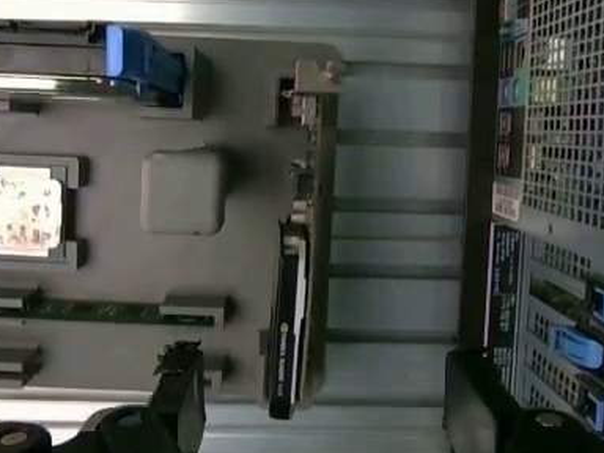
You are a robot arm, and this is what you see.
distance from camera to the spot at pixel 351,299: 14.9in.
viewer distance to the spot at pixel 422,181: 14.4in.
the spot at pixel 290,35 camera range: 13.8in.
